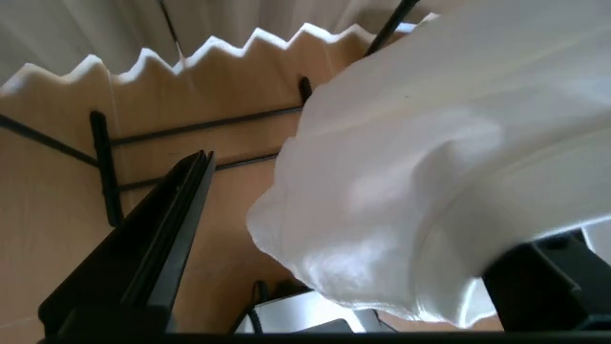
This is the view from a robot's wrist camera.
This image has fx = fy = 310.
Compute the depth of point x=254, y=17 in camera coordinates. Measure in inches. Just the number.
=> 42.8
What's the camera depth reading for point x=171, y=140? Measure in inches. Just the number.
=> 43.5
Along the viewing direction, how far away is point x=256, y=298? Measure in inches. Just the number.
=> 33.3
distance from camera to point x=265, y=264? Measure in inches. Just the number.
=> 43.2
